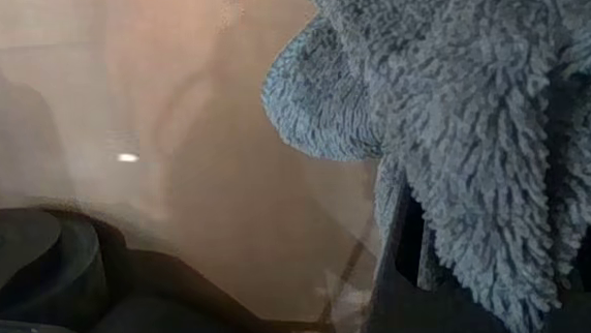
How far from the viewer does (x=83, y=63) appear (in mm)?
526

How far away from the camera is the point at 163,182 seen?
561mm

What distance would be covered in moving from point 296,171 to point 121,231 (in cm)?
16.0

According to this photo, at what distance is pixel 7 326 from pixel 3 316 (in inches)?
2.56

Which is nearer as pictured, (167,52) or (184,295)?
(167,52)

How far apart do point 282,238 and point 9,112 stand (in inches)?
8.98

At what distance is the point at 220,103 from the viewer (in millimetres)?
517

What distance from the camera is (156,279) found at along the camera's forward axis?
59.7 centimetres

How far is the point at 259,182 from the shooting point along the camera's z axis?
1.778ft

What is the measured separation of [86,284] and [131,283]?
6.3 cm

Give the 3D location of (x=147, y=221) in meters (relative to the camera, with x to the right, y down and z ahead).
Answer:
(-0.116, 0.043, 0.583)

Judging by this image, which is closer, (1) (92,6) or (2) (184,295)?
(1) (92,6)

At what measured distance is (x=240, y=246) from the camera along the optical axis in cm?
57.5

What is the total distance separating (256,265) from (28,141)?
20.1 centimetres

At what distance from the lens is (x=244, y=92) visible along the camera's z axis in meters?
0.508

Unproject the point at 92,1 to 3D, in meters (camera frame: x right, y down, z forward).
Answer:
(-0.140, -0.118, 0.501)

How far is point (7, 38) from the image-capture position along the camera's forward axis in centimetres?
53.1

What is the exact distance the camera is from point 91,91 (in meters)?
0.536

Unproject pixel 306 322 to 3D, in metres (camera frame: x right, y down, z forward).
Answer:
(0.012, 0.132, 0.597)

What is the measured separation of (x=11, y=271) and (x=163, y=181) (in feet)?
0.386
